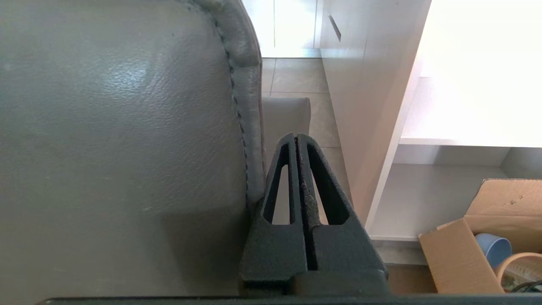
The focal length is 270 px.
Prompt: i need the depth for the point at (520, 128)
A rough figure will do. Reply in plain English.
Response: Roughly 540 mm.

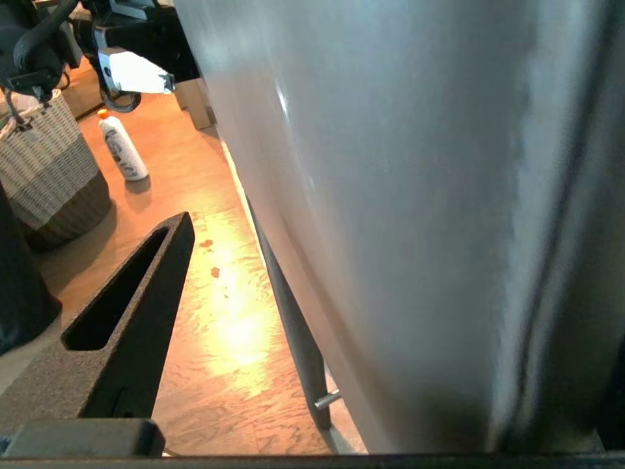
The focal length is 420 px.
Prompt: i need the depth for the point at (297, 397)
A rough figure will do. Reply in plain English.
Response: Roughly 788 mm.

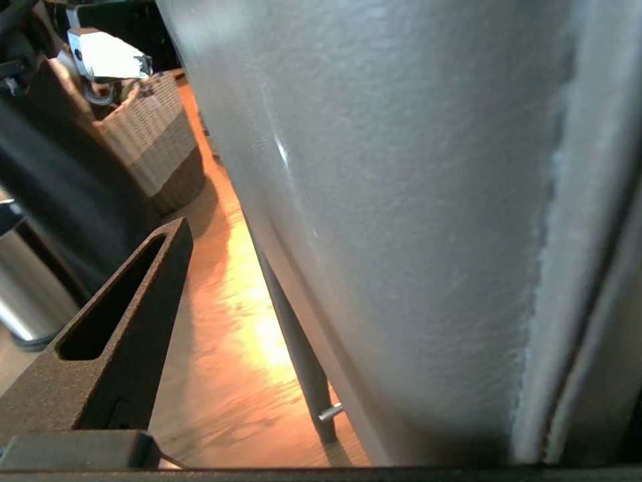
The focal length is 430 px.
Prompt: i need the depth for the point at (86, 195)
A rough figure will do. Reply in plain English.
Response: Roughly 873 mm.

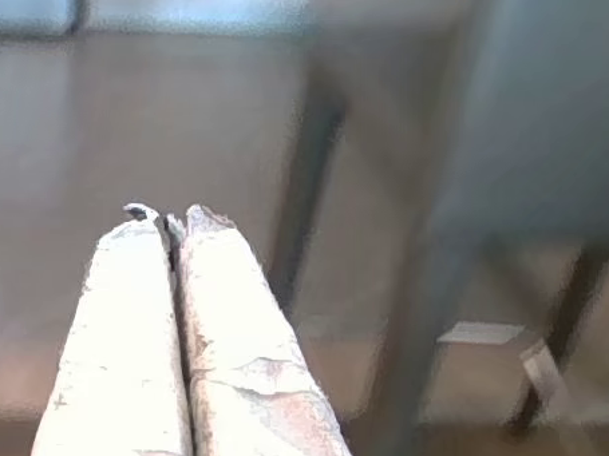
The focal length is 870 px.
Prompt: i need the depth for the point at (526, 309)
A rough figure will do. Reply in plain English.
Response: Roughly 1543 mm.

